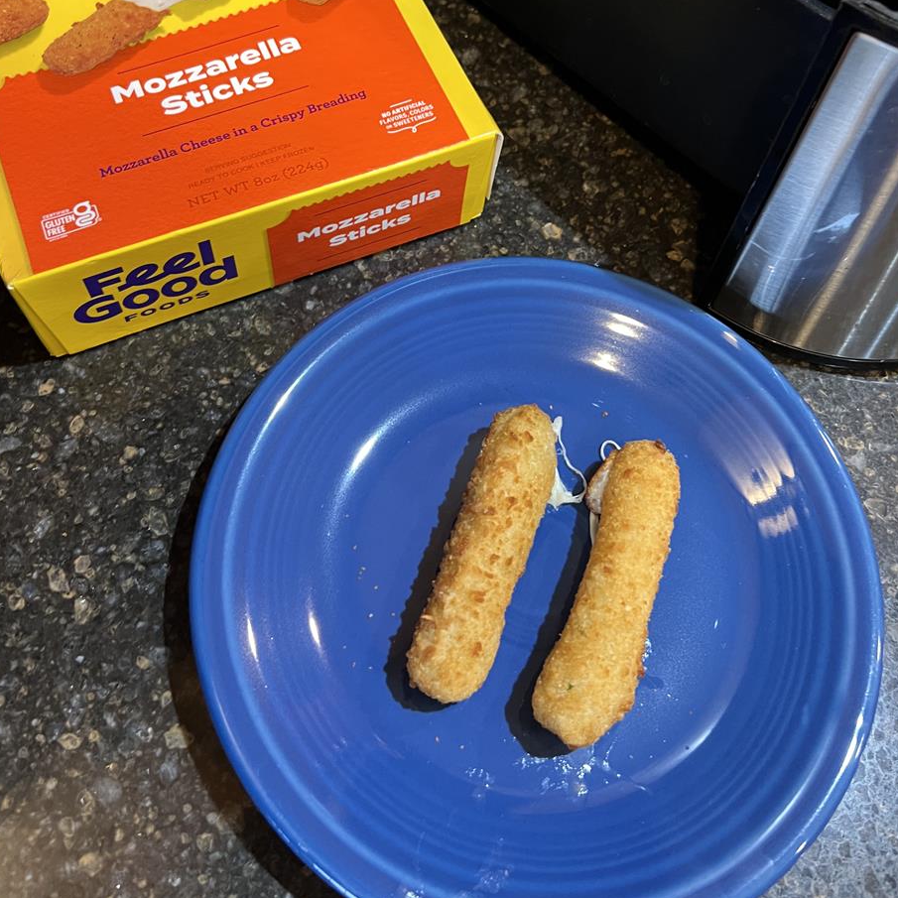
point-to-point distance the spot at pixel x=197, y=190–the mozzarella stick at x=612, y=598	0.161 m.
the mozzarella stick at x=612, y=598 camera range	0.404 m.
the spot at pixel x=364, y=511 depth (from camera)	0.423 m.
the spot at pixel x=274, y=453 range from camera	0.419 m.
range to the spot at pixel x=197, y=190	0.423 m.
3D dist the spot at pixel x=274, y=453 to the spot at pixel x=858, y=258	0.173 m.
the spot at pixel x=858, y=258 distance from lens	0.422 m.
